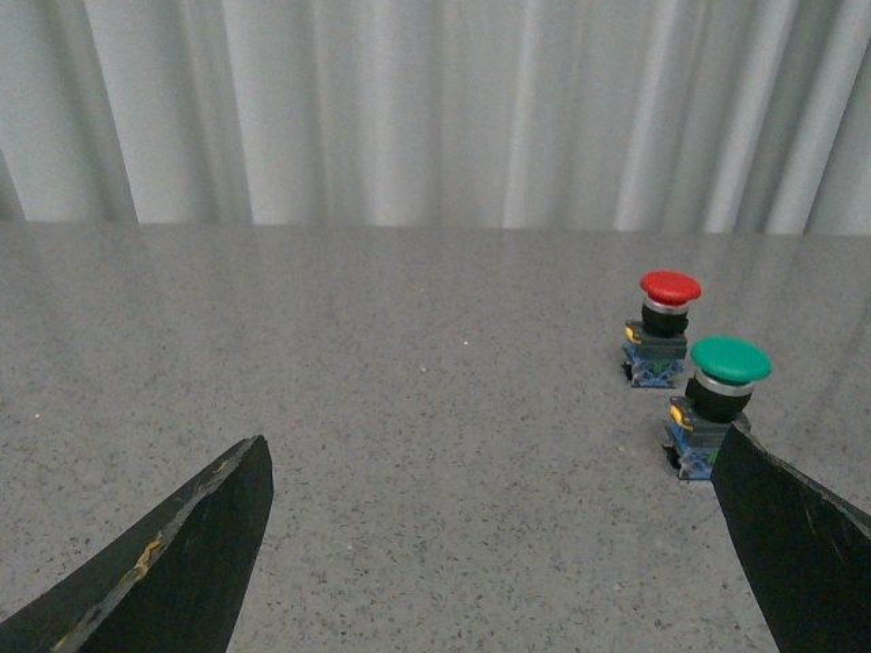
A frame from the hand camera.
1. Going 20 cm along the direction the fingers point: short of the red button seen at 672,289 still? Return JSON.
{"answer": true}
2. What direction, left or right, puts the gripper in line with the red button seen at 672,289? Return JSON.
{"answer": "right"}
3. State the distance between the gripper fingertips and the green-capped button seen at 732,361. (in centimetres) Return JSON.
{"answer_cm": 22.5}
